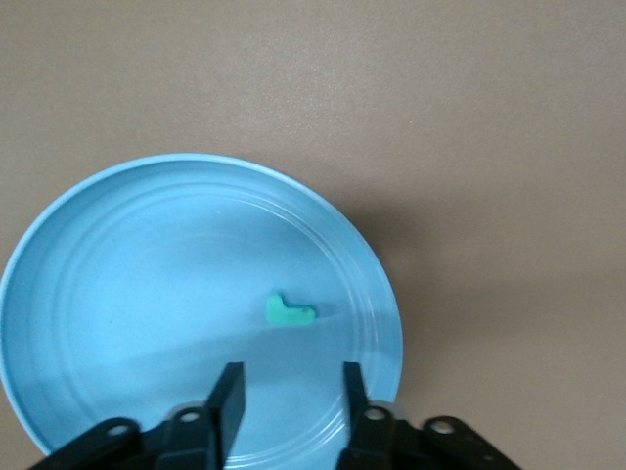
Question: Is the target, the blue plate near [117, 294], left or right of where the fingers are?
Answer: left

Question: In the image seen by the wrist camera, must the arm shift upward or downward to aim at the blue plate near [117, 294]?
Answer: up

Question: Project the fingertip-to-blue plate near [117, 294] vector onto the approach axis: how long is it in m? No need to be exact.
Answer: 0.04 m

